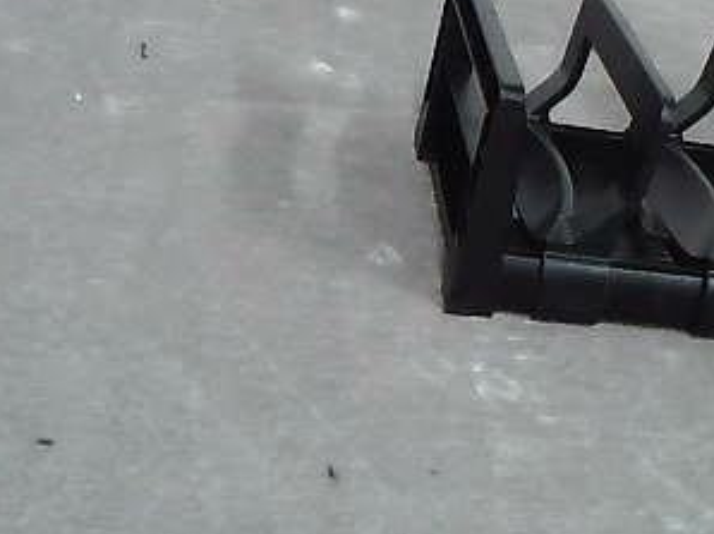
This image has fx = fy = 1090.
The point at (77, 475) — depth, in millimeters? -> About 268 mm.
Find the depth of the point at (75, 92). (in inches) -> Estimated at 17.0 in.
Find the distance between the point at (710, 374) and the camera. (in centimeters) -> 34.8 cm from the camera.
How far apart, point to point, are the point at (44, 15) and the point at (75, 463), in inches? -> Just about 10.8 in.
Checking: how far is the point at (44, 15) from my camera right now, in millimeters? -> Close to 487 mm.
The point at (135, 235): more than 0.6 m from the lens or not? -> no
